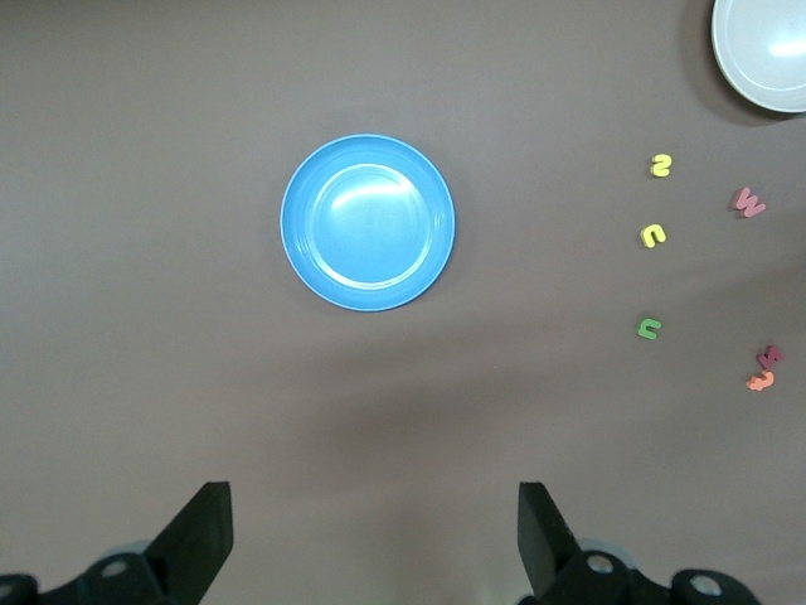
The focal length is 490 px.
**Question:** Should the end effector go left or right so it's aligned with the blue plate at column 367, row 222?
**Answer:** Left

**Question:** Quick check: fingertips to the blue plate at column 367, row 222, along the approach axis, how far?
**Answer:** Approx. 416 millimetres

